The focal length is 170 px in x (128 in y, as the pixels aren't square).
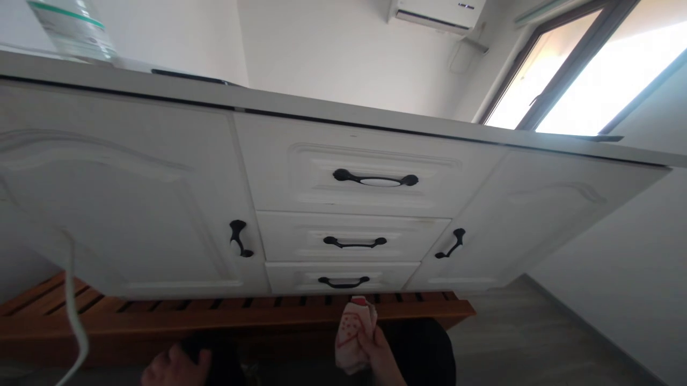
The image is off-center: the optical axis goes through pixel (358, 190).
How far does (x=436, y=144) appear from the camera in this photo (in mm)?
243

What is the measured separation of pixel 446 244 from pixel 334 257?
28.2 centimetres

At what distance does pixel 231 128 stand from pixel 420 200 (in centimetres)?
32.4

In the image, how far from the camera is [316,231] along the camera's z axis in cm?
34.3

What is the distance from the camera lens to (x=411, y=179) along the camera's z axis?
0.27m

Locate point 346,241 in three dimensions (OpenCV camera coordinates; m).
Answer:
(-0.026, 0.150, 0.370)

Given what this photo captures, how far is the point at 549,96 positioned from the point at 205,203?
7.383 ft

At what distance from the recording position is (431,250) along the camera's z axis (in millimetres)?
428

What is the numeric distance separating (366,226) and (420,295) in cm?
56.1

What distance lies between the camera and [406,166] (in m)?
0.26

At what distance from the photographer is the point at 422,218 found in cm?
35.3

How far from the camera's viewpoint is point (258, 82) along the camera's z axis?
1692 mm

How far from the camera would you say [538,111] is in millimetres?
1379

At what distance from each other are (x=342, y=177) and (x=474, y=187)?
0.25m

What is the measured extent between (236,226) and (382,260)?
1.163 ft

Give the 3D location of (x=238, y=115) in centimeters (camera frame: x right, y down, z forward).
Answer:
(-14.4, -12.1, 20.1)

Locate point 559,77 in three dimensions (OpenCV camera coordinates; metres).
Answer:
(1.475, -1.101, 1.211)

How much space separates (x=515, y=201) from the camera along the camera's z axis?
33.8 centimetres
